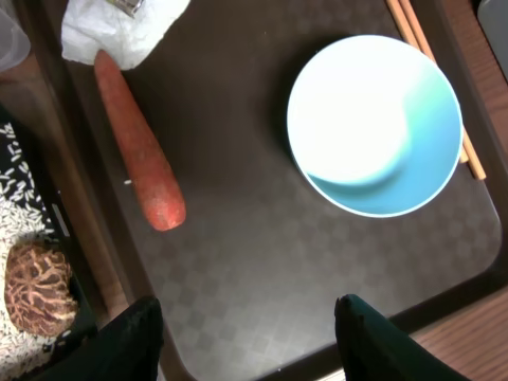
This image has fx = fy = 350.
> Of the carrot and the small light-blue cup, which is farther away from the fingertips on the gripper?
The small light-blue cup
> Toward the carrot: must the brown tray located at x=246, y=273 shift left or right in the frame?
Left
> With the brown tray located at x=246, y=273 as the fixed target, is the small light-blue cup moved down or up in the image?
Down
